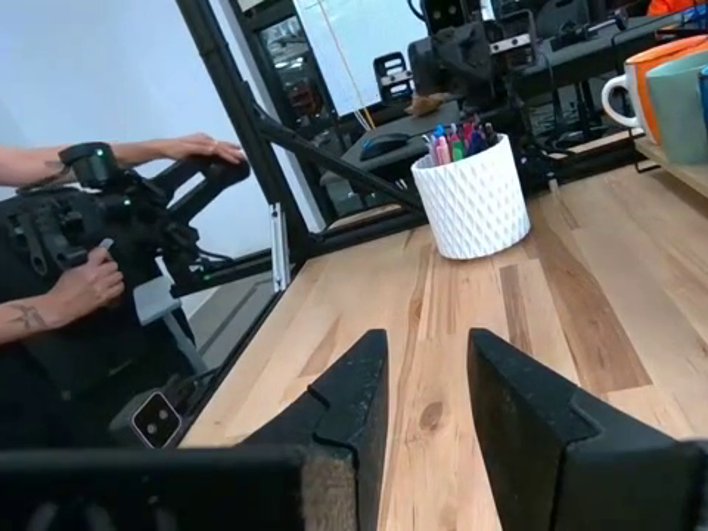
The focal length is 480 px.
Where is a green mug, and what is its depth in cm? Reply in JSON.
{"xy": [670, 78], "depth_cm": 46.7}
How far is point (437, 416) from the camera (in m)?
0.360
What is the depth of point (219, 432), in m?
0.443
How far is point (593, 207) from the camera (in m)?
0.596
